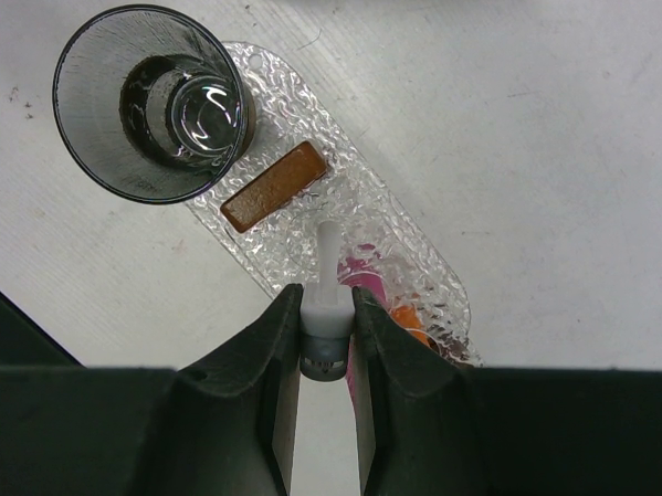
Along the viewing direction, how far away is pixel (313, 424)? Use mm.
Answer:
358
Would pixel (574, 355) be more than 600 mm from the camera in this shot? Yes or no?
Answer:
no
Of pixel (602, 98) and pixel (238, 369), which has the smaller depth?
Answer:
pixel (238, 369)
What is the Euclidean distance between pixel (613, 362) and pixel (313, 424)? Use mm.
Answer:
248
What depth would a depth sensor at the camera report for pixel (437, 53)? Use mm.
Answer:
285
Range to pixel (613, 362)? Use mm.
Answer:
346
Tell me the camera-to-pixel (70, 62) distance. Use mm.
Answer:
181
